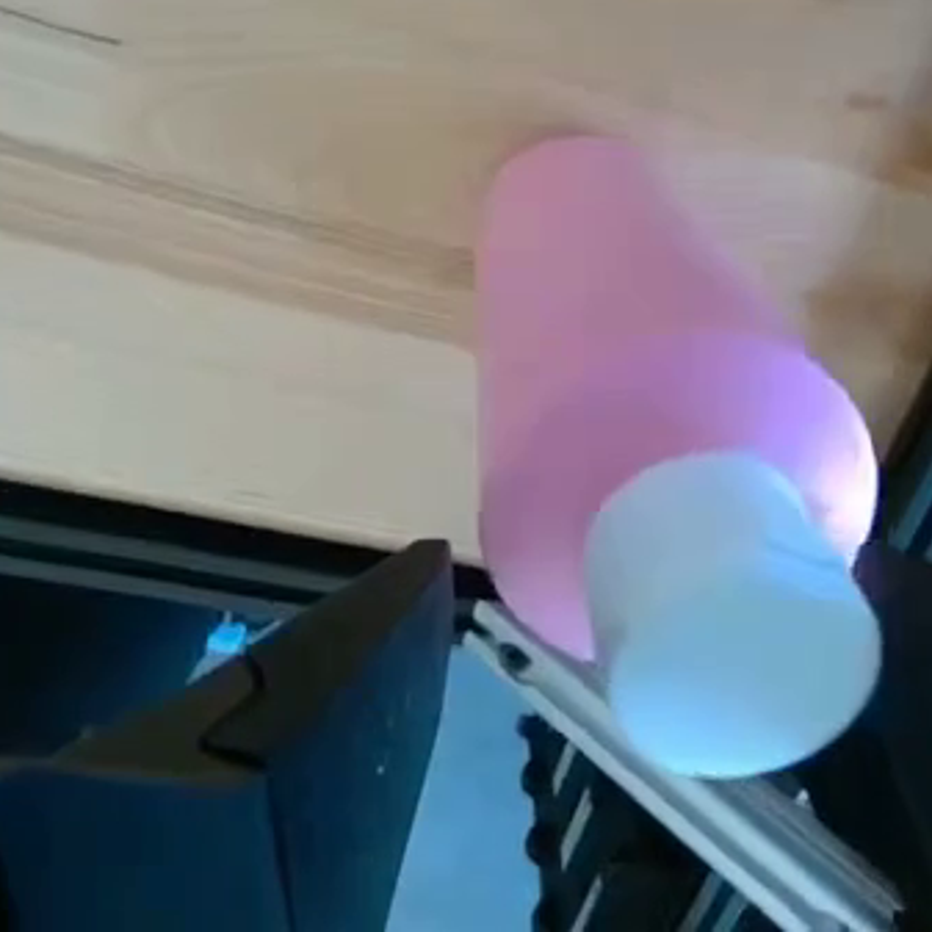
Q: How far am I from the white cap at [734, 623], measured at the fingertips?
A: 27 millimeters.
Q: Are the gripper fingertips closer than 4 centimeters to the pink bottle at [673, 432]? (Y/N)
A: Y.
